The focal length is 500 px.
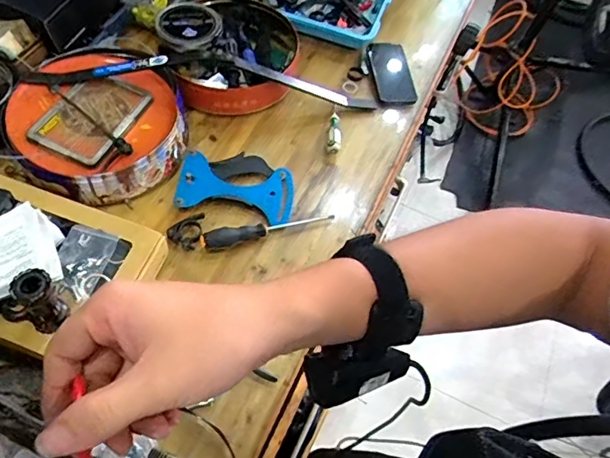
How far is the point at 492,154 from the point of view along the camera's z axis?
220.1 cm

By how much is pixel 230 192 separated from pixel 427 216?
132.6 centimetres

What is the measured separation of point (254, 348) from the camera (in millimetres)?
245

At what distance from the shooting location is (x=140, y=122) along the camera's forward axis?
0.817 m

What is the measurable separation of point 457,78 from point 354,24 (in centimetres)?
124.1

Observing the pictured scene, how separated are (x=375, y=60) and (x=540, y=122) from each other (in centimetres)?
156.8

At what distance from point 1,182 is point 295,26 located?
67.1cm

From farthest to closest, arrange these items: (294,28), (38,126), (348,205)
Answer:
(294,28), (348,205), (38,126)

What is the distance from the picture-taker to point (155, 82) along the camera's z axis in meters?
0.872

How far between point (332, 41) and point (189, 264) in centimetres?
59.9

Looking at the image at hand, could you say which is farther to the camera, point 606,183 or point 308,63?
point 606,183

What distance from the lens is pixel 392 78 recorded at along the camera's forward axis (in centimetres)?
103.4

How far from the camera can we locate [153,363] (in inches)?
8.93

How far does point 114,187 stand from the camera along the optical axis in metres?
0.771

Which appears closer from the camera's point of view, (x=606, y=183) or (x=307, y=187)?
(x=307, y=187)

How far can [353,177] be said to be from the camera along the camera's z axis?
0.917 metres

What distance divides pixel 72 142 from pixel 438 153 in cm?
154.5

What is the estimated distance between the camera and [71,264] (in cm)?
68.2

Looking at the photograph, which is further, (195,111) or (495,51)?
(495,51)

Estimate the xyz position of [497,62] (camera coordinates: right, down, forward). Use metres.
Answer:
(0.851, -0.738, 2.272)

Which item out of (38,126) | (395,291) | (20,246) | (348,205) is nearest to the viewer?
(395,291)

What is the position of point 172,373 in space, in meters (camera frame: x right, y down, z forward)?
(-0.062, 0.068, 0.230)

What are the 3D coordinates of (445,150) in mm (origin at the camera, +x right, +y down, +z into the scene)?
(568, -317, 2062)
